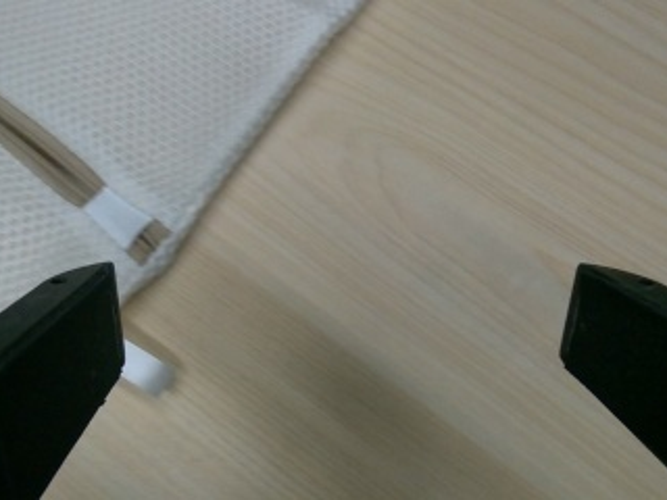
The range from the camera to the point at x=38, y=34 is 18cm.
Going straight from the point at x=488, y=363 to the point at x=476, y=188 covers 6cm.
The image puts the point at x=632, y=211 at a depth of 18cm.
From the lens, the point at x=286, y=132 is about 17cm away.
